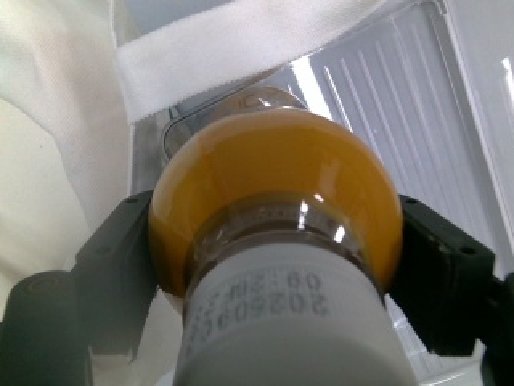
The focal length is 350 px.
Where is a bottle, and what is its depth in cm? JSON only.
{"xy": [275, 213], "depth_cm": 7.2}
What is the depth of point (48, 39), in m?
0.130
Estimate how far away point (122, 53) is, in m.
0.112
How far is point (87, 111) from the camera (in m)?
0.139
